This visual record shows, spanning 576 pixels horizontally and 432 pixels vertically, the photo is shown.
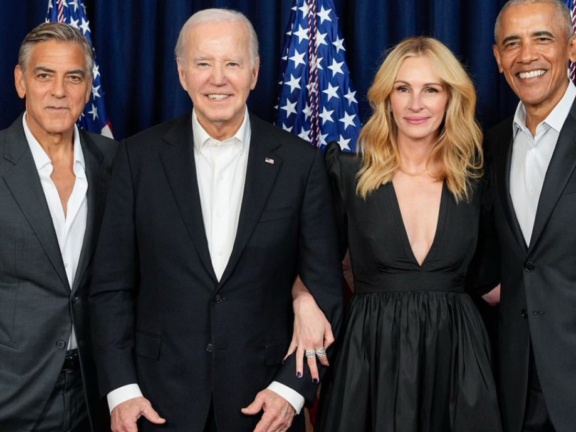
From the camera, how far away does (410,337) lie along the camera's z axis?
2.46 meters

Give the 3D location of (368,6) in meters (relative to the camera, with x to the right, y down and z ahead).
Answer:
(0.34, -0.88, 3.51)

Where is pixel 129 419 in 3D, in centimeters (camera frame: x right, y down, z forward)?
(-44, 56, 233)

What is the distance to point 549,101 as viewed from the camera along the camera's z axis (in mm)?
2551

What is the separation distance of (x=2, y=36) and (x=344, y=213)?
6.19 ft

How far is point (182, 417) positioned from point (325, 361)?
1.44 feet

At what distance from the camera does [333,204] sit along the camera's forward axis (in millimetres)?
2622

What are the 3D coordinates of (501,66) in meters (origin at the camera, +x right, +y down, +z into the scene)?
(0.70, -0.49, 2.73)

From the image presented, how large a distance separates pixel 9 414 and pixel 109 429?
1.13 ft

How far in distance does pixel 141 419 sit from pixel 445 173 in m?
1.18

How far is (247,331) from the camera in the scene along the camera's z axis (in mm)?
2383

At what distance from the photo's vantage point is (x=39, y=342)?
8.24 ft

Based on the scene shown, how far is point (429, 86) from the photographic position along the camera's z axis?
8.58ft

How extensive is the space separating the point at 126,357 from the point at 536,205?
127cm

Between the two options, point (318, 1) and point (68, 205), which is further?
point (318, 1)

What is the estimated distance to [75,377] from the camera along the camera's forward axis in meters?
2.59

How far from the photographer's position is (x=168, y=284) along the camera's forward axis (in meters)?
2.38

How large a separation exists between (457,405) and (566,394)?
31 centimetres

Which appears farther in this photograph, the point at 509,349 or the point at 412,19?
the point at 412,19

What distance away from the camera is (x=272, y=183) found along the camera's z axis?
7.95ft

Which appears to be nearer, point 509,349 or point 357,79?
point 509,349
